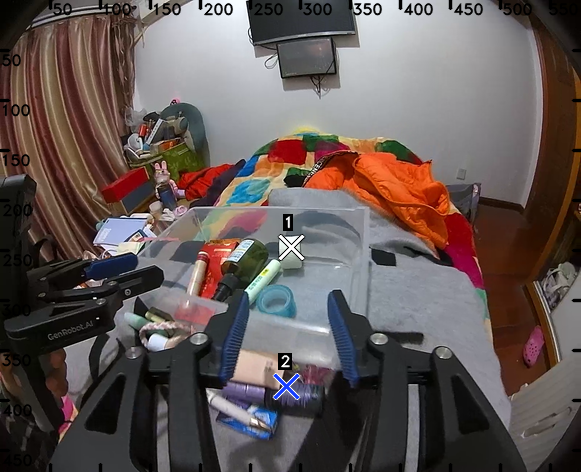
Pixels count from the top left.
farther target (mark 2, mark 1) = mark 1
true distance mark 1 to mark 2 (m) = 0.16
